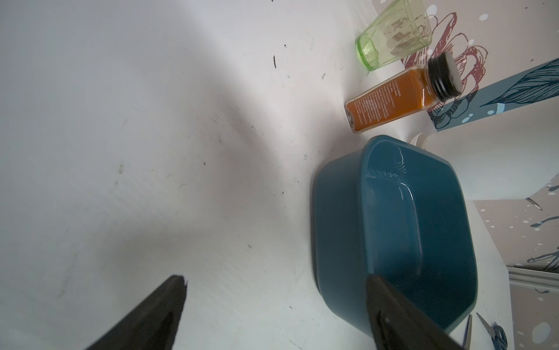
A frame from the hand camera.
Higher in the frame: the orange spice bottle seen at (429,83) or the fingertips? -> The orange spice bottle seen at (429,83).
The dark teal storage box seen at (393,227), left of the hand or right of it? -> Right.
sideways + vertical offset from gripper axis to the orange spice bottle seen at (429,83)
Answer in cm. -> Right: 14.9 centimeters, up: 7.4 centimeters.
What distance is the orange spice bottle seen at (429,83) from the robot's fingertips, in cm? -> Approximately 21.9 centimeters.
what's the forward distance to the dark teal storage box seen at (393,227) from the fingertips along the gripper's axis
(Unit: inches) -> Approximately 5.4 inches.
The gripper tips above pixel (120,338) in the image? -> Yes.
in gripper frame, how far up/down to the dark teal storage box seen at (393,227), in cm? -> Down: 9.1 centimeters.
